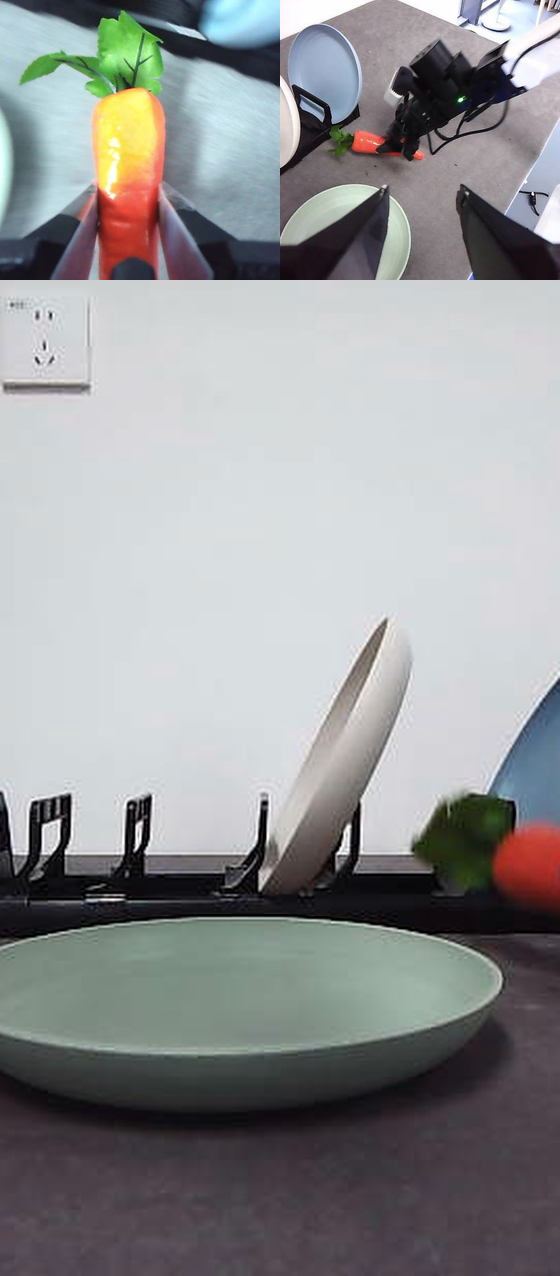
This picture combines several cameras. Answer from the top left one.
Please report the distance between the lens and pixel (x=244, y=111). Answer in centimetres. about 18.6 cm
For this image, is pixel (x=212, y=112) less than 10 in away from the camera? yes
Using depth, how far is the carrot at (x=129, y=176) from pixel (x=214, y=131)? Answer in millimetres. about 90 mm
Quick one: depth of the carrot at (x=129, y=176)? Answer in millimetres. about 116 mm
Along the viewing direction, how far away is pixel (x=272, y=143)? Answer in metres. about 0.176 m
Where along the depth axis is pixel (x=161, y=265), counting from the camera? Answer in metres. about 0.149 m
